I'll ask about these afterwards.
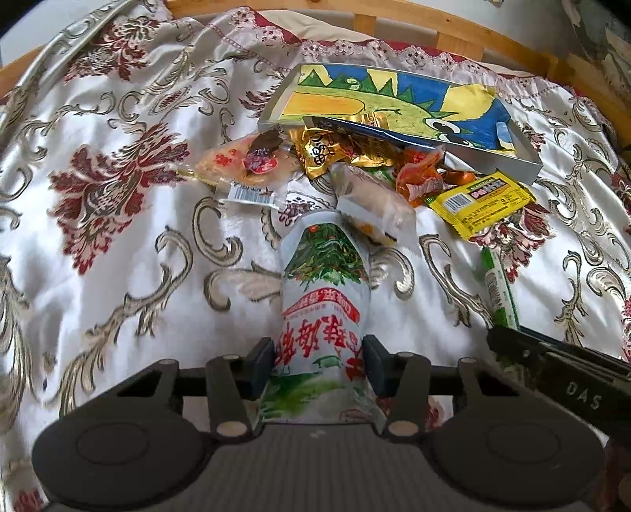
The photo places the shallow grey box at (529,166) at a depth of 27.1 centimeters.
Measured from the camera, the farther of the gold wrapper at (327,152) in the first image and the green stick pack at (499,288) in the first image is the gold wrapper.
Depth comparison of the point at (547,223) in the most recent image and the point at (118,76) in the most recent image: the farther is the point at (118,76) in the most recent image.
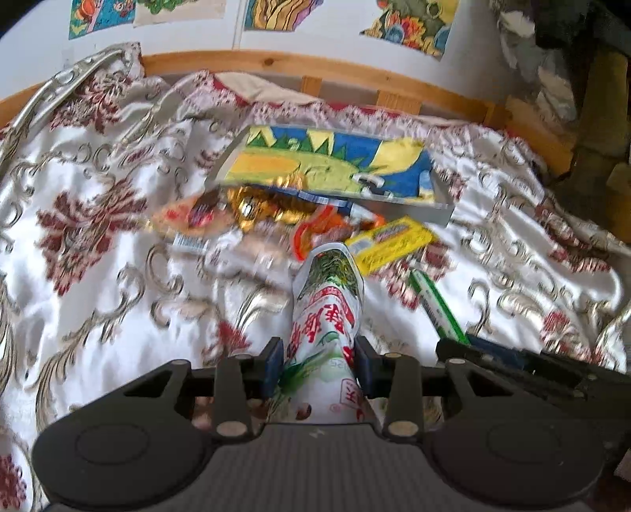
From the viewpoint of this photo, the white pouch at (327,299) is 14.8 centimeters away.
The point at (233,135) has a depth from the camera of 55.7 centimeters.
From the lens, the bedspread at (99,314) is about 19.4 centimeters away.
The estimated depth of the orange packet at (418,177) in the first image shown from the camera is 22.7 centimeters.
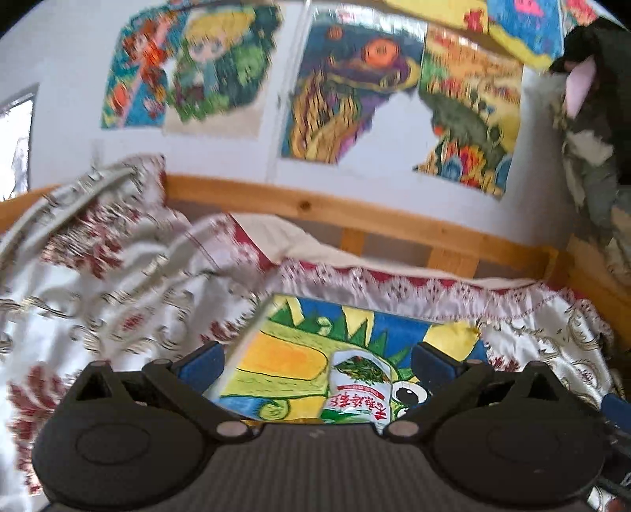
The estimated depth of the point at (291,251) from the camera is 55.5 centimeters.
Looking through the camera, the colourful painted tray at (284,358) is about 40.1 centimeters away.
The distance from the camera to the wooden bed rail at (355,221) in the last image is 57.5 centimeters.
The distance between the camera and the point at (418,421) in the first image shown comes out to 6.1 centimeters.
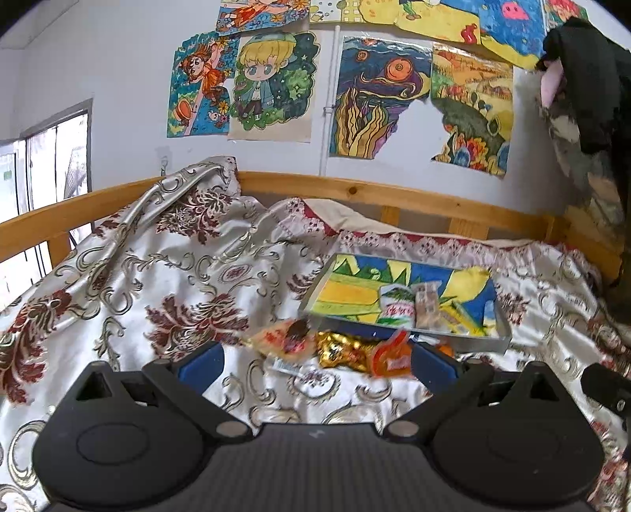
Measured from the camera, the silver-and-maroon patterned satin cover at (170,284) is 42.6 centimeters away.
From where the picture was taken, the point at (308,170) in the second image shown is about 47.6 centimeters away.
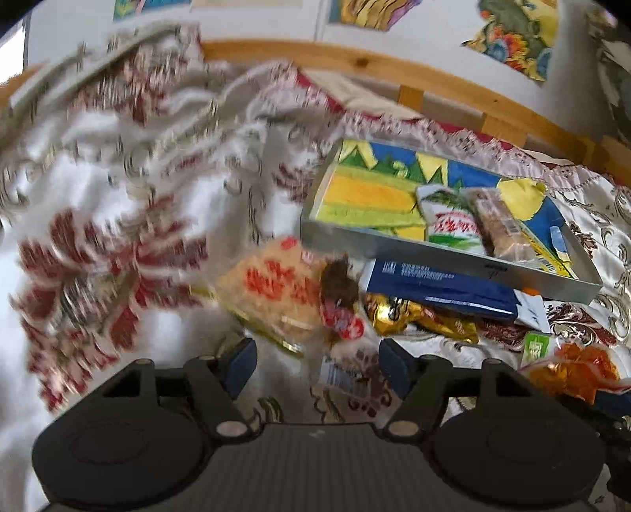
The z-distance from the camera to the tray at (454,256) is 23.9 centimeters.
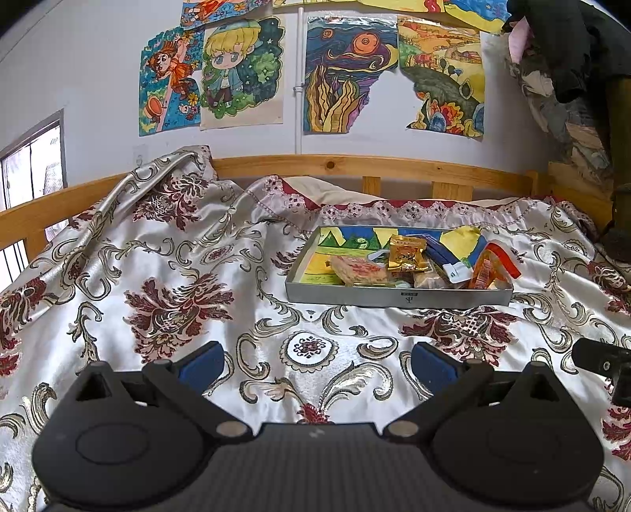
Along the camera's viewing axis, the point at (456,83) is 63.5 centimeters out.
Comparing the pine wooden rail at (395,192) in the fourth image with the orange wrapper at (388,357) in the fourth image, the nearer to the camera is the orange wrapper.
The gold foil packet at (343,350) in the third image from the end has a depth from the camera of 40.2 centimeters.
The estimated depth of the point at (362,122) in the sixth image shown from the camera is 72.2 centimeters.
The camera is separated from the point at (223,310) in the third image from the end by 41.9 centimeters.
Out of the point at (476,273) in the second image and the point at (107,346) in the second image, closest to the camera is the point at (107,346) in the second image.
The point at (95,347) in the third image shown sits 29.5 centimeters from the camera.
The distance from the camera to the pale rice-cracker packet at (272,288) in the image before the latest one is 17.2 centimeters.
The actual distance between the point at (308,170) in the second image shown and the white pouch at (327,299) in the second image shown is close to 37.9 centimeters.
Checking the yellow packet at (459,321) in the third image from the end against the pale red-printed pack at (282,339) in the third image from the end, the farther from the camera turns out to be the yellow packet.
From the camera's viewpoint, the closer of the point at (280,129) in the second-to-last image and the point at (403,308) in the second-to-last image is the point at (403,308) in the second-to-last image.
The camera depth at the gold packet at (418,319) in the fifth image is 21.4 centimeters.
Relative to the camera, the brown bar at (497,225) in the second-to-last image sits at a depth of 26.5 centimeters.
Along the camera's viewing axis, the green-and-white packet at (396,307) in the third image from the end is 49.6 centimeters out.
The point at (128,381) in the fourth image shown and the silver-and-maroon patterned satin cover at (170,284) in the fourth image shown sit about 39.3 centimeters from each other.
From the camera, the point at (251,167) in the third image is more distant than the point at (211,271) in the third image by 13.3 centimeters.
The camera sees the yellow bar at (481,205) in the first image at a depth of 23.1 centimeters.
